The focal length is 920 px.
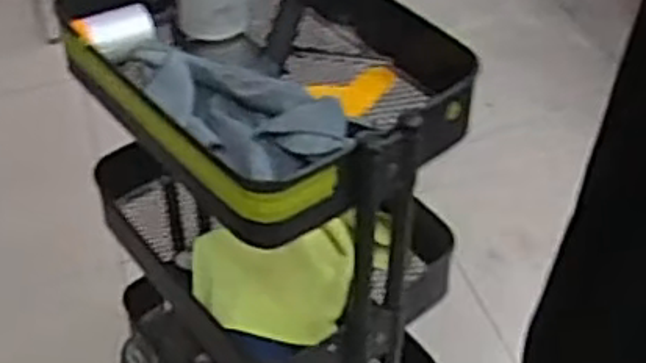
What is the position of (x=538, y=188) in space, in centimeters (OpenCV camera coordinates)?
(47.7, 1.3, 209.3)

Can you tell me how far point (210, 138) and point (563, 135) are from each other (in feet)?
4.503

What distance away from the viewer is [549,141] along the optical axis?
6.983 ft

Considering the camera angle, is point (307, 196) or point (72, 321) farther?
point (72, 321)

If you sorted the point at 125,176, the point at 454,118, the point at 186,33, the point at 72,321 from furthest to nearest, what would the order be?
the point at 72,321 > the point at 125,176 > the point at 186,33 > the point at 454,118

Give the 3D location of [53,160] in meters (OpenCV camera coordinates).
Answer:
(-0.654, -0.050, 2.188)

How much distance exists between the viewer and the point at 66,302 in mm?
1740

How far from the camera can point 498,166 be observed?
2104 millimetres

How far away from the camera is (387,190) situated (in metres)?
0.910

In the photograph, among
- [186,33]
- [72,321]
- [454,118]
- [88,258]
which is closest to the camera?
[454,118]

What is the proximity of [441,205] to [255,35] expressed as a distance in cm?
95.0

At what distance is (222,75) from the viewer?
38.76 inches

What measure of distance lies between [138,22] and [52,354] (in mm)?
815

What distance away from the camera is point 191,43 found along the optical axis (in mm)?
1122

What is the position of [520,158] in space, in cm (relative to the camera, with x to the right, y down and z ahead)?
(44.2, -5.3, 211.2)

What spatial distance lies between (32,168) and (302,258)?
3.917 ft

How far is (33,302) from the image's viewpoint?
1724 mm

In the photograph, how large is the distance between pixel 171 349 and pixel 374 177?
0.637 meters

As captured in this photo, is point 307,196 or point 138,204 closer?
point 307,196

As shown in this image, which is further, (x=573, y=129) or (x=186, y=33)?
(x=573, y=129)

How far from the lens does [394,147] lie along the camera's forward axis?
0.878m

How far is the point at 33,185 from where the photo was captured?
7.030ft

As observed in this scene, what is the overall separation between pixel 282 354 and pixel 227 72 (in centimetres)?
33.7
